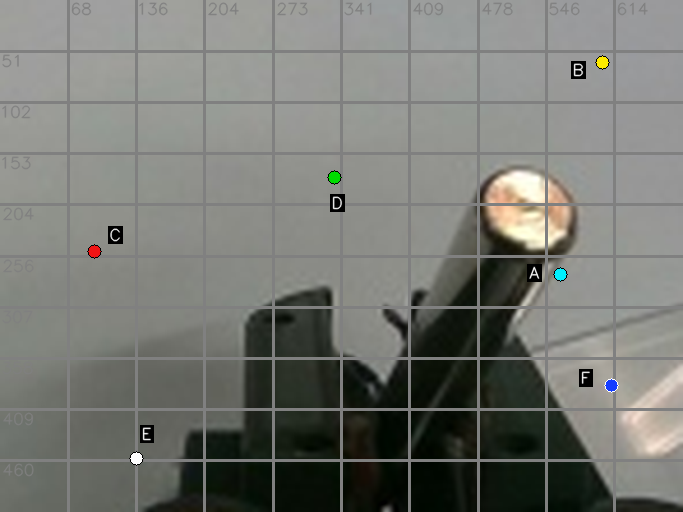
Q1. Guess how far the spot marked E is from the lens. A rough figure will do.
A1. 115 millimeters

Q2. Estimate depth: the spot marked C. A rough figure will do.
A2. 128 millimeters

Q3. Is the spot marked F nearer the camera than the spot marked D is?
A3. yes

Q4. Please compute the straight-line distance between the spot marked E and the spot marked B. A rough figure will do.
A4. 97 millimeters

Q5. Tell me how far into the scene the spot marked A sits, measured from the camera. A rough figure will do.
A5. 131 millimeters

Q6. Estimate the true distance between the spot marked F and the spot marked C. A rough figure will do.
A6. 66 millimeters

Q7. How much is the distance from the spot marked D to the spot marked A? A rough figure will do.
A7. 33 millimeters

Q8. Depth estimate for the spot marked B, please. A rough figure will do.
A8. 162 millimeters

